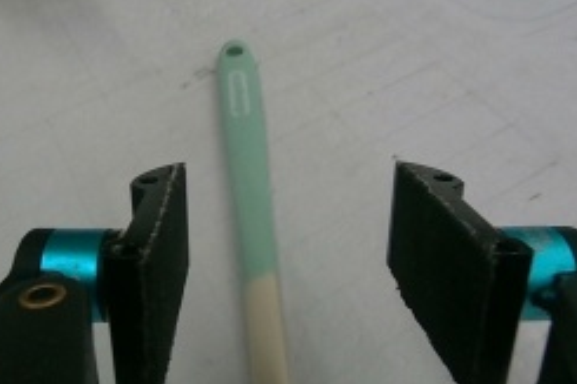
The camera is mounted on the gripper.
What depth does the camera see the green handle at (239, 85) at in metres? Reply in plain English.
From the lens, the green handle at (239, 85) is about 0.20 m away.
